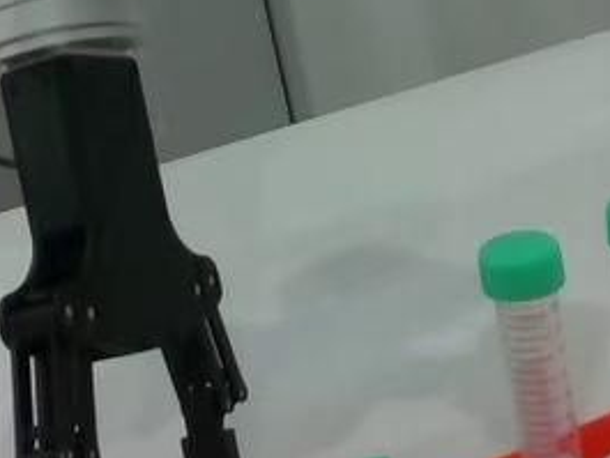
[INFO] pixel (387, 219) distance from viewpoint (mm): 701
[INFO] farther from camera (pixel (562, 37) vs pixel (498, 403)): pixel (562, 37)
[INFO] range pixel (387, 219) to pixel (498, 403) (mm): 189
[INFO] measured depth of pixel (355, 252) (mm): 673
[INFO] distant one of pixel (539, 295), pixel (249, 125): pixel (249, 125)
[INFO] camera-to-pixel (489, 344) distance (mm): 569
